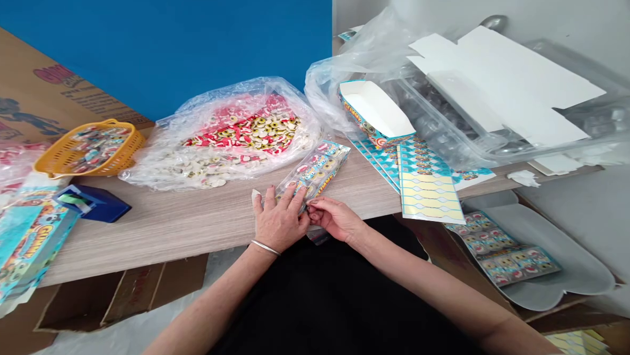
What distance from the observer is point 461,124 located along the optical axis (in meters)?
0.384

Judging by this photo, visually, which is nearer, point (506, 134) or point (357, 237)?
point (357, 237)

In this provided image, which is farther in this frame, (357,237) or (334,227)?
(334,227)

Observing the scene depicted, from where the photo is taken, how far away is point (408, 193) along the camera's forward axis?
39.6cm

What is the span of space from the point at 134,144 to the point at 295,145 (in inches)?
18.67

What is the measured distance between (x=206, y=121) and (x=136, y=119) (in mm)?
316

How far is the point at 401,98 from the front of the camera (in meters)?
0.480

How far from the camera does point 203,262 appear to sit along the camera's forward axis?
983mm

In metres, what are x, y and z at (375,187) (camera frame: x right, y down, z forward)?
(0.151, 0.034, 0.419)

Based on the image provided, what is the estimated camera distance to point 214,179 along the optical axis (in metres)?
0.455

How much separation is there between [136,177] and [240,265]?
1.356 feet

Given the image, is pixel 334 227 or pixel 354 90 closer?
pixel 334 227

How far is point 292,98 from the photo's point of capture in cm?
42.8

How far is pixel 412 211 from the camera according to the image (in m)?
0.376

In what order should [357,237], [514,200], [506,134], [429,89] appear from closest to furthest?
[357,237], [506,134], [429,89], [514,200]

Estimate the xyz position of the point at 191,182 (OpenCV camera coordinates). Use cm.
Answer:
(-34.2, 1.7, 45.9)

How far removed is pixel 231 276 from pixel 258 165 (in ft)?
1.034

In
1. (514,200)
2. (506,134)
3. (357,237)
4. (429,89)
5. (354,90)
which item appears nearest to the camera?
(357,237)

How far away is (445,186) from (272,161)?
1.428 feet

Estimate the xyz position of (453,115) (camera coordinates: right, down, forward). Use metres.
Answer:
(0.338, -0.202, 0.395)

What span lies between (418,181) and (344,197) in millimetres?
189

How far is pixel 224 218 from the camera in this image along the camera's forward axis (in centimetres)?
41.4

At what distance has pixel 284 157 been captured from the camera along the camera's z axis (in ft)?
1.391
